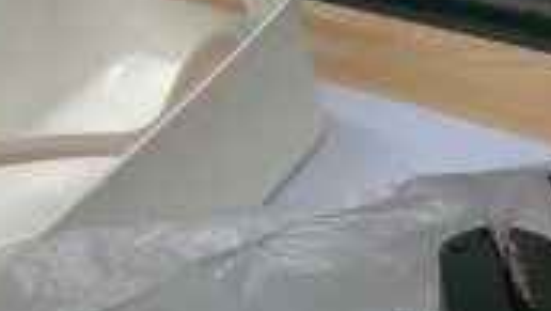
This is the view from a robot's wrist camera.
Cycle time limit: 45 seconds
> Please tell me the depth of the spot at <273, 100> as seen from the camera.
342mm
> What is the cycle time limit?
The cycle time limit is 45 seconds.
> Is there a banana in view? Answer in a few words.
No, there isn't.
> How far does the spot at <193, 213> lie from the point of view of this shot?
322mm
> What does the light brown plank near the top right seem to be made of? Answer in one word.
Wood
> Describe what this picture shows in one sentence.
A cream-coloured container with a long beige object inside sits on a white surface, with a crinkled grey sheet and a dark item with gold writing in front of it.
